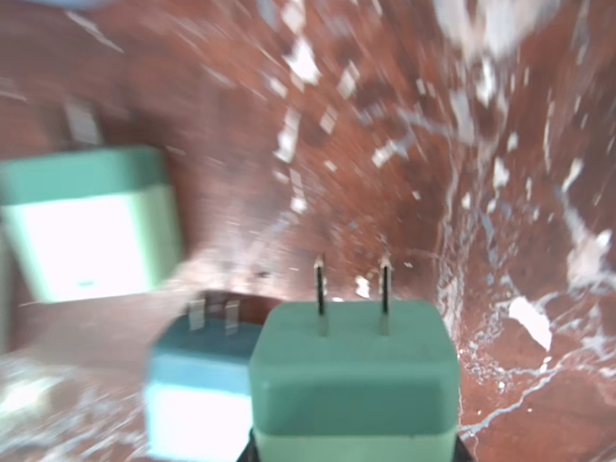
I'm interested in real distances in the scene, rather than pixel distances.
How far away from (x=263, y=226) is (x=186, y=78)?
56mm

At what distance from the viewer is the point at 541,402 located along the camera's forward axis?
0.148m

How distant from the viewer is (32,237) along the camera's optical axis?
12.4 centimetres

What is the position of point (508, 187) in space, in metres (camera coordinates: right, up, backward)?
(0.078, 0.016, -0.130)

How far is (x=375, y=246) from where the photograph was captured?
141mm

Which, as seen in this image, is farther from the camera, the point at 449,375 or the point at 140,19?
the point at 140,19

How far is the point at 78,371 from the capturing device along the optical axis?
166 mm

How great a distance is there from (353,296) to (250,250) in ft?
0.149

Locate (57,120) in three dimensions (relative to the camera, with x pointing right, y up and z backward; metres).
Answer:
(-0.090, 0.037, -0.143)

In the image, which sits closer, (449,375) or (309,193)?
(449,375)

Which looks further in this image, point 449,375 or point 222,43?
point 222,43

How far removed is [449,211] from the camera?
0.134 metres

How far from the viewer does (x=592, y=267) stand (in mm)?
133

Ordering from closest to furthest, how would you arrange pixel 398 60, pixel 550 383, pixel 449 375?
pixel 449 375, pixel 398 60, pixel 550 383

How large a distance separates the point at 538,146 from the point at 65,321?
202mm

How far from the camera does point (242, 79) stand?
0.133 metres

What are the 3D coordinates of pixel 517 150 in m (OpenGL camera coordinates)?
(0.079, 0.028, -0.127)

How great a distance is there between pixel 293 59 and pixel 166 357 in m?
0.108

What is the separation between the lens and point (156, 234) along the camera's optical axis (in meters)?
0.128

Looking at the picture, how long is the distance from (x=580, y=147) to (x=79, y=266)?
0.593 ft

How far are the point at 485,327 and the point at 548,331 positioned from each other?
0.028 meters

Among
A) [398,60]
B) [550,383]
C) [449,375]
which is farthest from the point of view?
[550,383]

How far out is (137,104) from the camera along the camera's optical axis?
0.139 m
